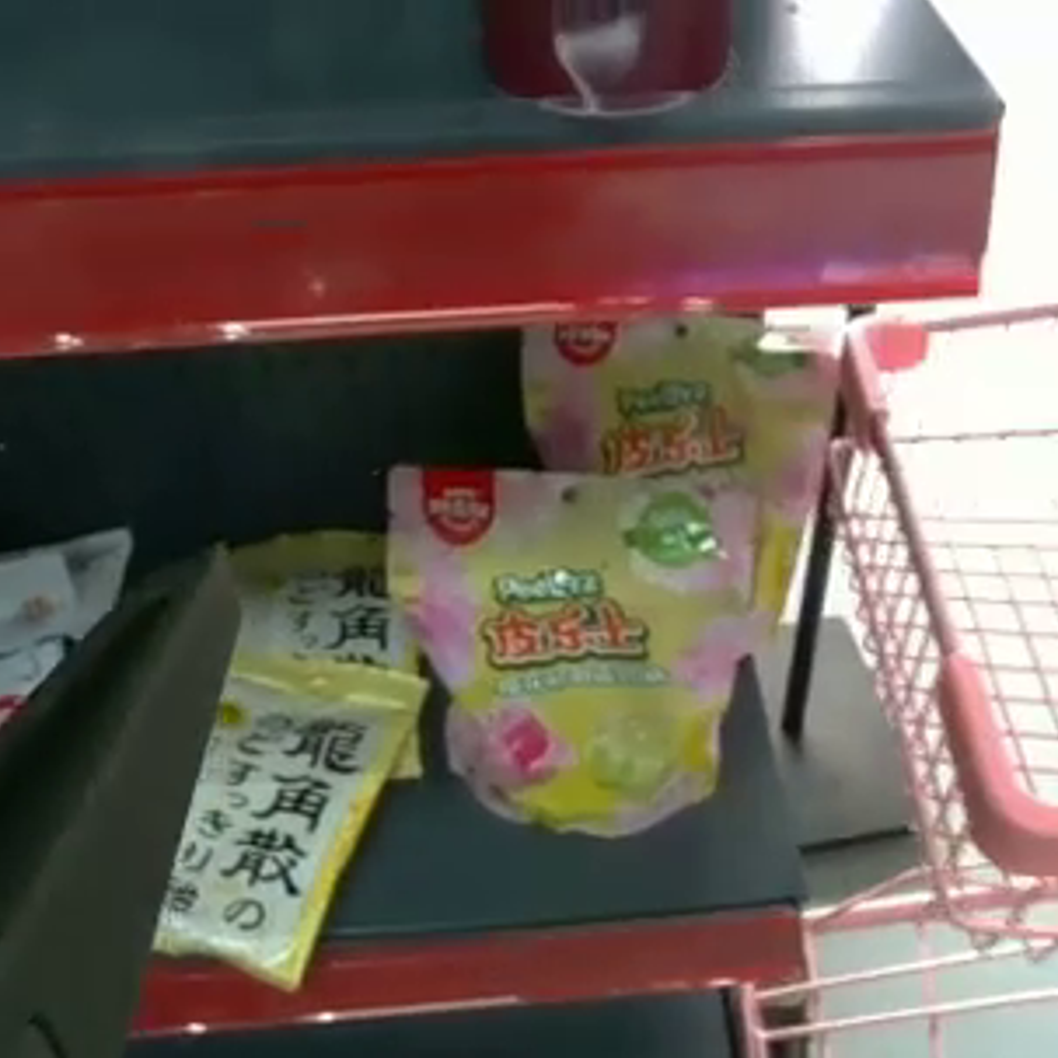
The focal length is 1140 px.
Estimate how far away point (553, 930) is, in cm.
59.3
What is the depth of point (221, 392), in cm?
69.4
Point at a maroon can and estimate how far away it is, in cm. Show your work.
Pixel: (605, 54)
Edge pixels: (487, 55), (728, 55)
Apparent size = 728 - 487 = 241 px
Physical size ≈ 6.1 cm
Distance = focal length · physical size / apparent size = 1140 · 6.1 / 241 = 28.9 cm
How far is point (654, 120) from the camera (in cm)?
28.2
